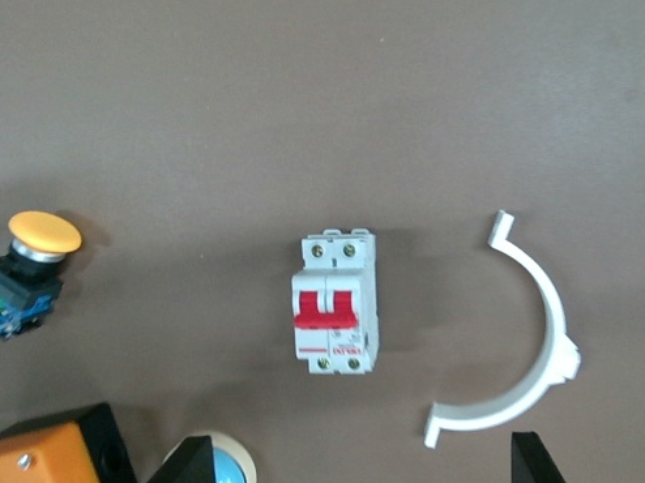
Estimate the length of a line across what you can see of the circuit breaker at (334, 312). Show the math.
Actual span ~ 8.1 cm
Endpoints: (332, 229), (337, 372)
Span in pixels = sqrt((337 - 332)**2 + (372 - 229)**2) = 143 px
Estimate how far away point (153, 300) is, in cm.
33.7
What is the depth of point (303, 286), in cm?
26.0
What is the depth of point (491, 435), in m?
0.33
